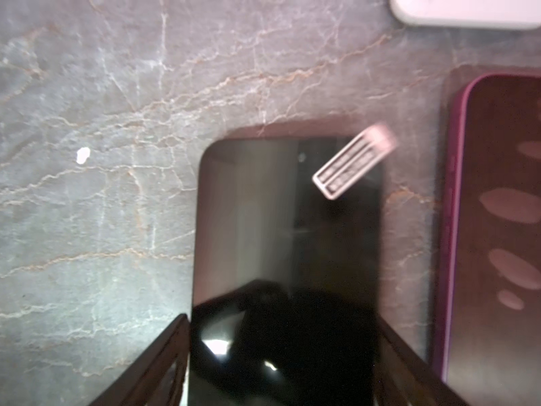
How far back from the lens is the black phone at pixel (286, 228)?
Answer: 8.8 centimetres.
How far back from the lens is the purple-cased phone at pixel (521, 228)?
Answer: 8.6 centimetres.
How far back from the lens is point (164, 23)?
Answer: 10.2 centimetres.
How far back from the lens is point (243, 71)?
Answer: 10.1 centimetres.
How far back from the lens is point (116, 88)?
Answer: 10.4 centimetres.
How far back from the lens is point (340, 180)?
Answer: 8.7 centimetres.
